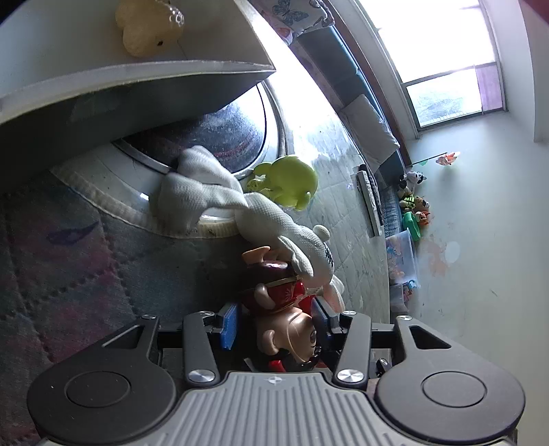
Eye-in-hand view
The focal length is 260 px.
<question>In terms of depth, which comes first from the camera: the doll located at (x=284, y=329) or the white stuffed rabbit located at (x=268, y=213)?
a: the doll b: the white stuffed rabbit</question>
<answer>a</answer>
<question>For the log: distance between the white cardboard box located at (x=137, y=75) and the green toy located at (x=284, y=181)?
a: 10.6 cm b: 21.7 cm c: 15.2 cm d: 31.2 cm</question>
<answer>c</answer>
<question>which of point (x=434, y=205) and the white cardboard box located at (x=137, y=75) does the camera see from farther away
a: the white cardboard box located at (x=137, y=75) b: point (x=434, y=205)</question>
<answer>b</answer>
